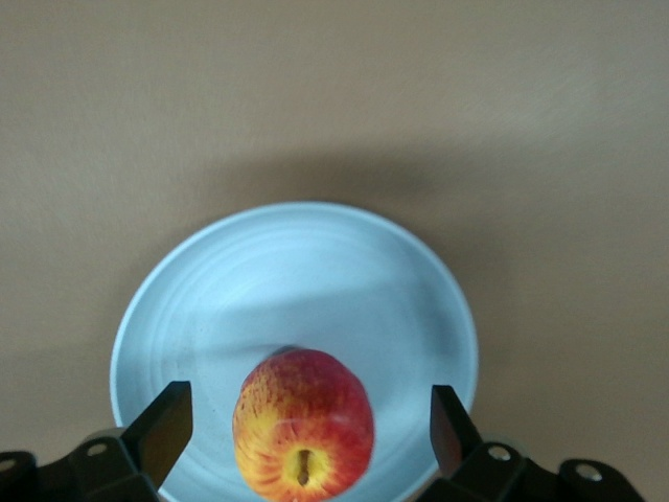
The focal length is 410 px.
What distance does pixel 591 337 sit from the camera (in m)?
0.27

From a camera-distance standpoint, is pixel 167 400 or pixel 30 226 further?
pixel 30 226

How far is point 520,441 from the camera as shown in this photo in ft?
0.93

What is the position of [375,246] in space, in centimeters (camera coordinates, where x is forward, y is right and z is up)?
(22.5, 2.1, 0.5)

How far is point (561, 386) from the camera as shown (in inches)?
10.95

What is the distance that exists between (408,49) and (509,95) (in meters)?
0.07

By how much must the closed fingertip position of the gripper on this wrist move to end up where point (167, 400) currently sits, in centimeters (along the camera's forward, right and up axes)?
(-3.2, -4.6, 1.5)

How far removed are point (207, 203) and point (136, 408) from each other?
0.392ft

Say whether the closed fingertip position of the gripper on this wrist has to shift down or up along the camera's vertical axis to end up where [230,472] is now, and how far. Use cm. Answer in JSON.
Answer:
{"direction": "down", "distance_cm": 7.0}

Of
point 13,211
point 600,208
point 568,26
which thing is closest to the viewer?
point 13,211

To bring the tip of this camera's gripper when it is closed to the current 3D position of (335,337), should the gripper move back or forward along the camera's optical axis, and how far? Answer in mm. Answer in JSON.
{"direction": "forward", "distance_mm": 78}

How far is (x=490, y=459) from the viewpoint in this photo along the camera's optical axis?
0.10m

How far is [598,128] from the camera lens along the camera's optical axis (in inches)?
9.71

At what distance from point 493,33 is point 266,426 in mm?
241

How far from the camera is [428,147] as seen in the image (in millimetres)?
235

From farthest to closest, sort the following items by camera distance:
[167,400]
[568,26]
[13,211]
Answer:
[568,26], [13,211], [167,400]

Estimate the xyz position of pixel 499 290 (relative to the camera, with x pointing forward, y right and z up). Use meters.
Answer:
(0.258, 0.103, -0.022)

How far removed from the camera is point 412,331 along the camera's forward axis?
244mm

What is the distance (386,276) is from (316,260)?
0.04 meters

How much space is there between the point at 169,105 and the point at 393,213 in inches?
5.34

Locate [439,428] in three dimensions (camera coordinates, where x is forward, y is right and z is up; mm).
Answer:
(137, 35, -59)

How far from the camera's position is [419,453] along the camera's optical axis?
0.25 metres

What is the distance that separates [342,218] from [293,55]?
91 mm

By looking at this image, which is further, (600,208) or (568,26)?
(600,208)

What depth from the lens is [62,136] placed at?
0.21 m

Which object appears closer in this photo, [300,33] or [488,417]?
[300,33]

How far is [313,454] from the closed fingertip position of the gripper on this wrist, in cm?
4.3
